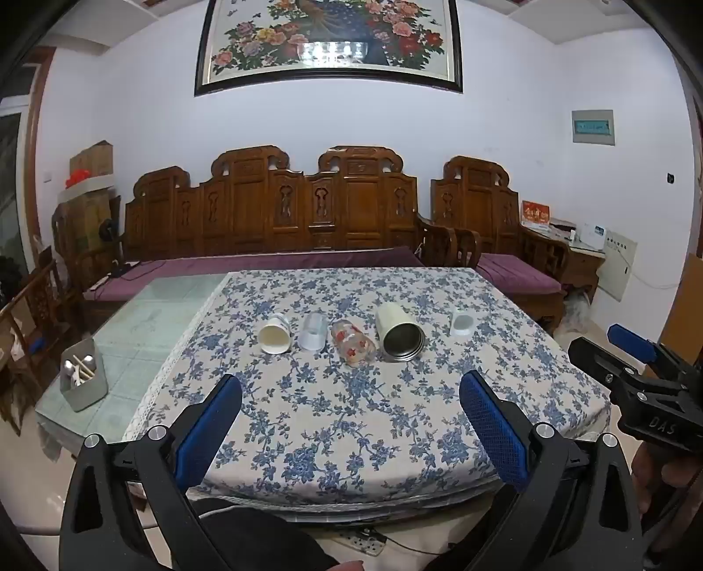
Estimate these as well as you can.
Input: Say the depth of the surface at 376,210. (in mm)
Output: 1596
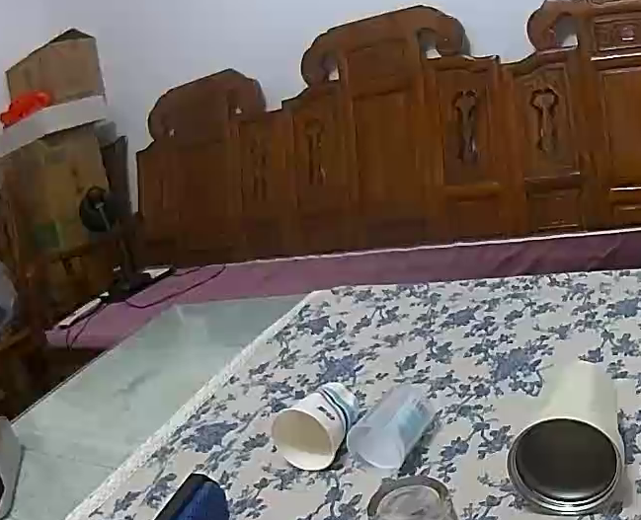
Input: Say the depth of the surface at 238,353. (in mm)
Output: 958
